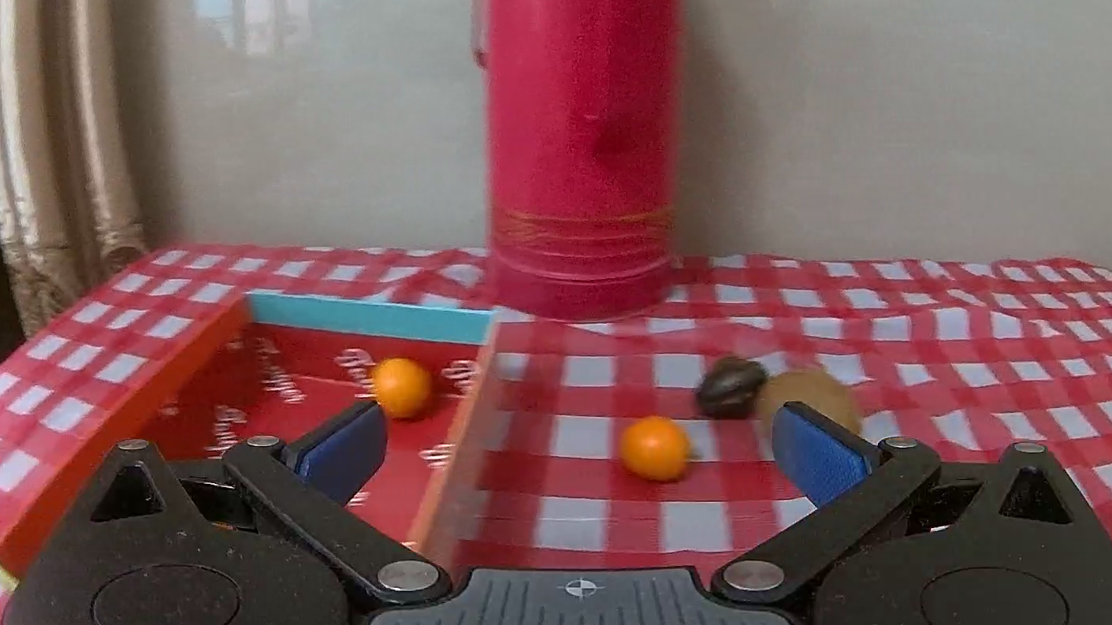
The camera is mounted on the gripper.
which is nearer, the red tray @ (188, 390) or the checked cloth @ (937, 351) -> the red tray
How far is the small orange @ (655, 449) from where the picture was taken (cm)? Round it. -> 27 centimetres
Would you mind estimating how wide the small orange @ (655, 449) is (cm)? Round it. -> 4 centimetres
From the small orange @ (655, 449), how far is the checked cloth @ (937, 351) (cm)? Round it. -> 25 centimetres
